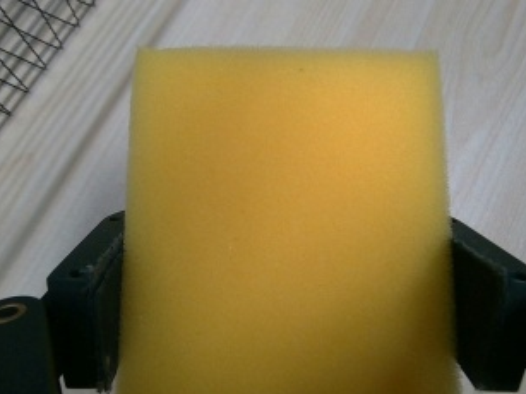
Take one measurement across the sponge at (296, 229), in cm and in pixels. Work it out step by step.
Actual span ~ 6.7 cm
Endpoints: (125, 229), (449, 229)
Apparent span = 449 - 125 = 324 px
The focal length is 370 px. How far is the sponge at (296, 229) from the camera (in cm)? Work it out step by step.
Depth = focal length * actual span / apparent span = 370 * 6.7 / 324 = 7.7 cm
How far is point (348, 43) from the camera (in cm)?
18.2
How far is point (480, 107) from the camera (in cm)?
17.7
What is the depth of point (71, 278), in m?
0.07
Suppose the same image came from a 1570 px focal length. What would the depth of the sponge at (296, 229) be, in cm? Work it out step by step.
Depth = focal length * actual span / apparent span = 1570 * 6.7 / 324 = 32.5 cm
